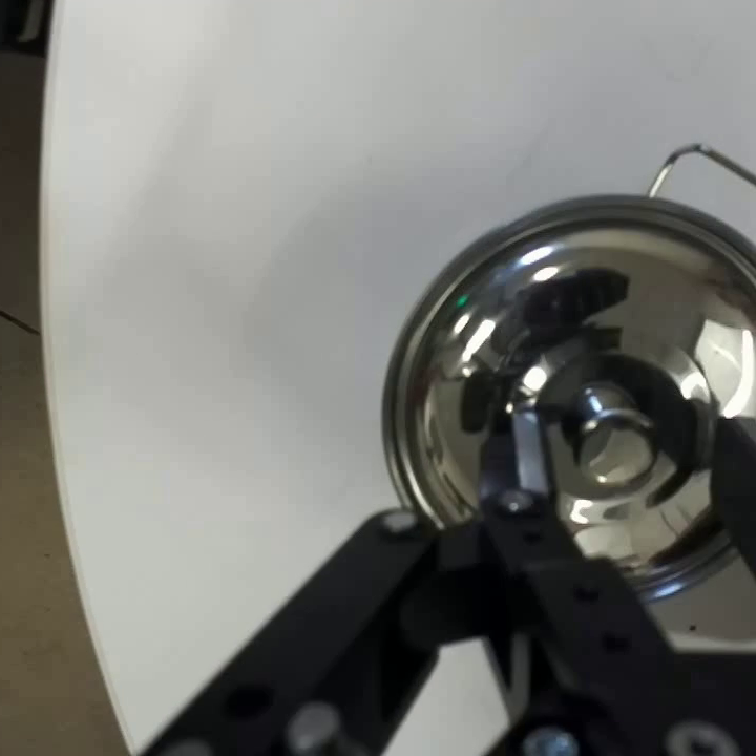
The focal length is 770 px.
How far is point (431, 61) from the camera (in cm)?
19.6
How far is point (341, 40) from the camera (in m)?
0.194
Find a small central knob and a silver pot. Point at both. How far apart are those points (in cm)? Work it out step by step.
Small central knob: at (612, 447), depth ≈ 17.8 cm
Silver pot: at (608, 318), depth ≈ 17.8 cm
Offset across the image ≈ 3.0 cm
Depth offset = 17.8 − 17.8 = 0.0 cm
Distance = √(offset across the image² + depth offset²) = √(3.0² + 0.0²) = 3.0 cm
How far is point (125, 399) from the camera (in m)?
0.217
